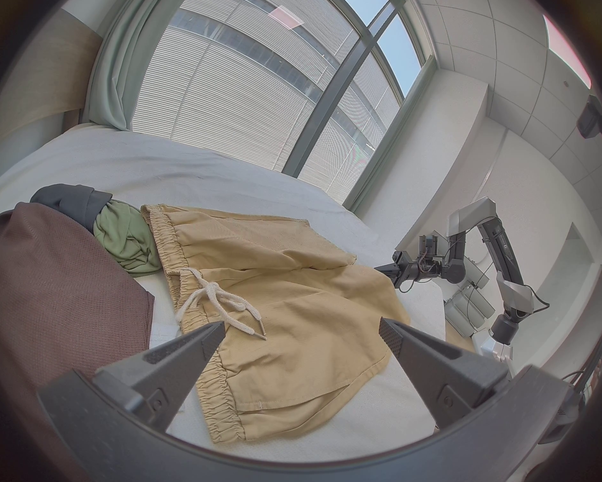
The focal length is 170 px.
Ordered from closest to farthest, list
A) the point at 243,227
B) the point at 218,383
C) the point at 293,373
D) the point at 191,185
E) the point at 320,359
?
the point at 218,383, the point at 293,373, the point at 320,359, the point at 243,227, the point at 191,185

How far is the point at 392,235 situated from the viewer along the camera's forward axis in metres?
1.863

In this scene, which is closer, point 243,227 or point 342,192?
point 243,227

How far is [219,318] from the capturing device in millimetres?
164

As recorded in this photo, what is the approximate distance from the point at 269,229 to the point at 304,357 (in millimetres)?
251

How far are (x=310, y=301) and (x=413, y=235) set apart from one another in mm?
2434

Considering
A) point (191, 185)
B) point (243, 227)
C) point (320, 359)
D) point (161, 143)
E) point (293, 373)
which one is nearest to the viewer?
point (293, 373)

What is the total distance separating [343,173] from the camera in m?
1.789

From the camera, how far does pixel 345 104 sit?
1238mm

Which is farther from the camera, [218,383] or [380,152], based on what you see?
[380,152]

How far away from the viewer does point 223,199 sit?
421 millimetres

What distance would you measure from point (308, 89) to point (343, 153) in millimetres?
755

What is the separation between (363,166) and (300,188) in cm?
126.0

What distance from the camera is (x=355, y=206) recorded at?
2.049 meters

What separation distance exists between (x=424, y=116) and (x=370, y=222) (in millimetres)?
1530

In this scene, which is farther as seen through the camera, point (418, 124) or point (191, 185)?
point (418, 124)

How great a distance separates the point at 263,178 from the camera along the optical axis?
0.854 metres

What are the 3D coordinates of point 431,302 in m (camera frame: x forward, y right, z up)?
(0.607, 0.598, -0.282)

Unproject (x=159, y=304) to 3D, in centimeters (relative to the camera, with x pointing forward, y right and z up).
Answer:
(14.6, -16.3, -7.3)

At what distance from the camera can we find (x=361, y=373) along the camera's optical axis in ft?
0.635

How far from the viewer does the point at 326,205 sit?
103.8 centimetres

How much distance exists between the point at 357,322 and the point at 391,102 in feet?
7.903

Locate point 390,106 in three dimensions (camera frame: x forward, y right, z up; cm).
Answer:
(150.4, 109.4, 162.5)
